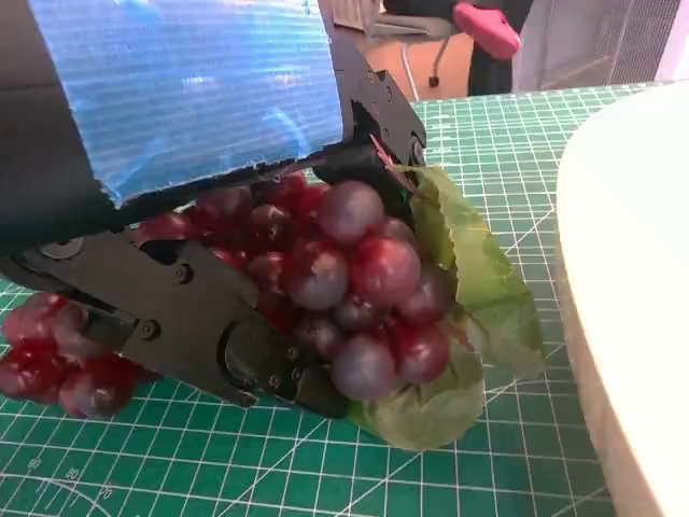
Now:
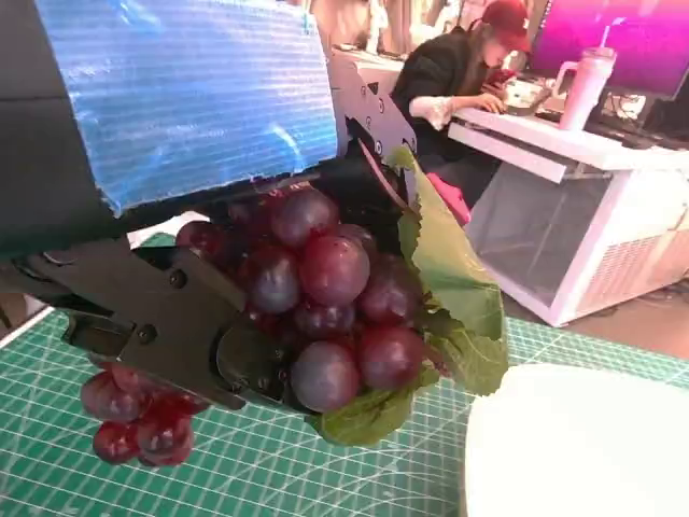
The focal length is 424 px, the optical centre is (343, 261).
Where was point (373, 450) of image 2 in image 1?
hidden
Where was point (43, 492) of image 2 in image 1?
out of view
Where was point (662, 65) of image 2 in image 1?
out of view
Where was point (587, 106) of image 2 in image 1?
out of view
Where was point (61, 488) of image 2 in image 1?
out of view
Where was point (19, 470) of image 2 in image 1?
out of view
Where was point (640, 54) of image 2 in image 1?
out of view
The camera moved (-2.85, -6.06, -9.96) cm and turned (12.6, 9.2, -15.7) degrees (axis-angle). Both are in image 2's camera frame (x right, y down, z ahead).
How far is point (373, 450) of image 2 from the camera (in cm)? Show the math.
Match in image 1: hidden, so can't triangulate
Estimated depth ≈ 26.4 cm
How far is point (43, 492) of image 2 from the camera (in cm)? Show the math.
Match in image 1: out of view, so can't triangulate
Estimated depth ≈ 20.6 cm
